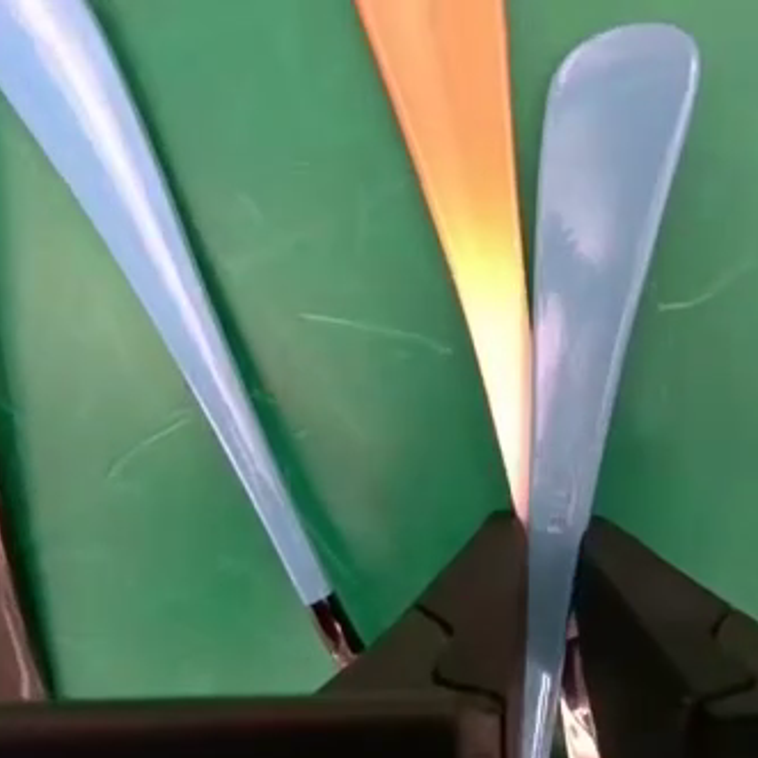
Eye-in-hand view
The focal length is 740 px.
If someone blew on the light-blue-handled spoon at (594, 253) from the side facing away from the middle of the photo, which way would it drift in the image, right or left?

Left

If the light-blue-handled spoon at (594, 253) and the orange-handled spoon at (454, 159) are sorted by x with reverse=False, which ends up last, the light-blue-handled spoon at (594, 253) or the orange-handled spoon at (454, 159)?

The light-blue-handled spoon

